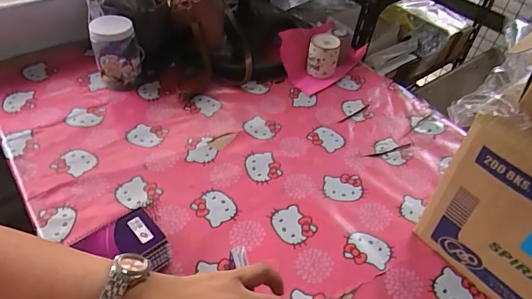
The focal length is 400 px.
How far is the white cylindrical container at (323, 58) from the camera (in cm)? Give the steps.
Edges: (327, 32), (319, 78)
Real size ≈ 12.8 cm
Size in pixels = sqrt((327 - 319)^2 + (78 - 32)^2) = 47 px
Distance = focal length * real size / size in pixels = 400 * 12.8 / 47 = 108.9 cm
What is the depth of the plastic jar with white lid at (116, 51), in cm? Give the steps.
Edges: (105, 15), (126, 85)
Real size ≈ 18.2 cm
Size in pixels = sqrt((126 - 105)^2 + (85 - 15)^2) = 73 px
Distance = focal length * real size / size in pixels = 400 * 18.2 / 73 = 99.7 cm
